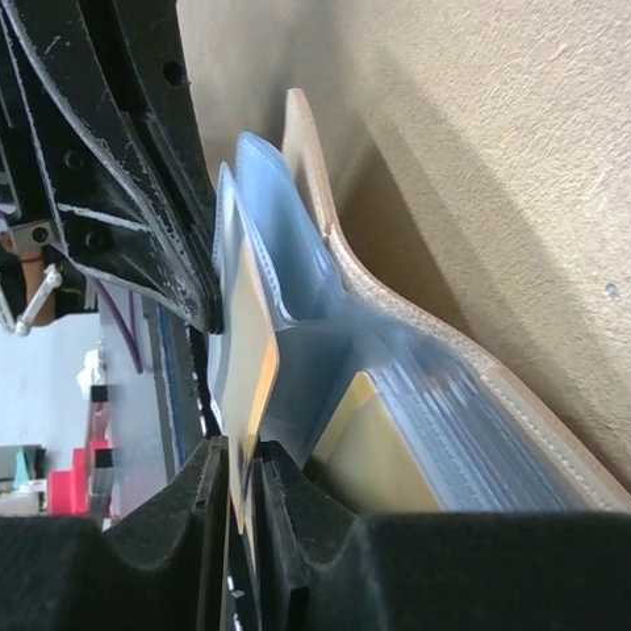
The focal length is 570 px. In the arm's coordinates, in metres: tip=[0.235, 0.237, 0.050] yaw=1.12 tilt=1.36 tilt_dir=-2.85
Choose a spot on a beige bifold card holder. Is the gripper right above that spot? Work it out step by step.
Beige bifold card holder: at (410, 423)
Where the gripper would land: (379, 453)
Gap right in the image ~ 0.036 m
Gap up in the image ~ 0.013 m
Image right, in the arm's axes = (cos(yaw), sin(yaw)) = (cos(1.12), sin(1.12)) = (0.436, 0.900)
Image up, in the arm's axes = (-sin(yaw), cos(yaw)) = (-0.900, 0.436)
Move = gap right * image right + gap up * image up = 0.036 * (0.436, 0.900) + 0.013 * (-0.900, 0.436) = (0.004, 0.038) m
New position = tip + move = (0.235, 0.237) + (0.004, 0.038) = (0.239, 0.275) m
Distance to move = sqrt(0.004**2 + 0.038**2) = 0.038 m
Lined up (within 0.02 m)? 0.038 >= 0.02, so no
